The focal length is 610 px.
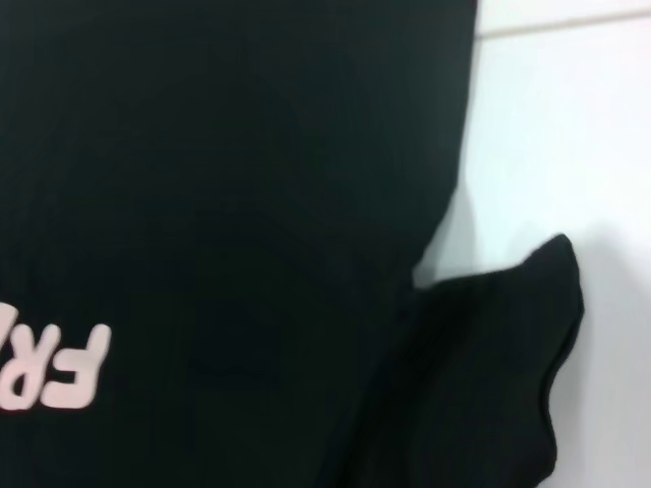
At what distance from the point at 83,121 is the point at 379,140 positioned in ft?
0.717

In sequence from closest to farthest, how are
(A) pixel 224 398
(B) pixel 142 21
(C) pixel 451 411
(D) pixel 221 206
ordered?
(C) pixel 451 411 → (A) pixel 224 398 → (D) pixel 221 206 → (B) pixel 142 21

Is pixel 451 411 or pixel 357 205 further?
pixel 357 205

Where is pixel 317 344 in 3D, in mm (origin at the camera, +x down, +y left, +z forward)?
(47, 7, 290)

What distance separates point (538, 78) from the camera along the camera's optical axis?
0.305 metres

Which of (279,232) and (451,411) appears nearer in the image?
(451,411)

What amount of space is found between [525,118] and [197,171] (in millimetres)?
185

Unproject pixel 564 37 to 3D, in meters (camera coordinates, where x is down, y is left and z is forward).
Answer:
(-0.103, -0.115, 0.309)

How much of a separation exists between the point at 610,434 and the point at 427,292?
91 millimetres

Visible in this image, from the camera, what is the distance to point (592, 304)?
253 millimetres

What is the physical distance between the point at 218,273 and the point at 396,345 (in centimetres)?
10.9

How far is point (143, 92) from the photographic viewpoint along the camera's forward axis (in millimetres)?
412

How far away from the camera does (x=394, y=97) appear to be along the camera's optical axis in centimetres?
33.4

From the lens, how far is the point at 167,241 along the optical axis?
0.351 metres

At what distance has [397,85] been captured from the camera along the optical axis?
1.101 feet

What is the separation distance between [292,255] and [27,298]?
0.571ft

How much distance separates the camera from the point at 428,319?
0.271 meters

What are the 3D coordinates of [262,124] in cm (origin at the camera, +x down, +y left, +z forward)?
(-7.1, 4.0, 36.1)

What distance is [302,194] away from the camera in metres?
0.329

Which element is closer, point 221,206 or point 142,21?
point 221,206

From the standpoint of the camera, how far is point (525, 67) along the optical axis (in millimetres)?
310

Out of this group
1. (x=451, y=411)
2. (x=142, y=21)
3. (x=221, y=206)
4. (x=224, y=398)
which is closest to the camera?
(x=451, y=411)

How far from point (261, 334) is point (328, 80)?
15.2 cm
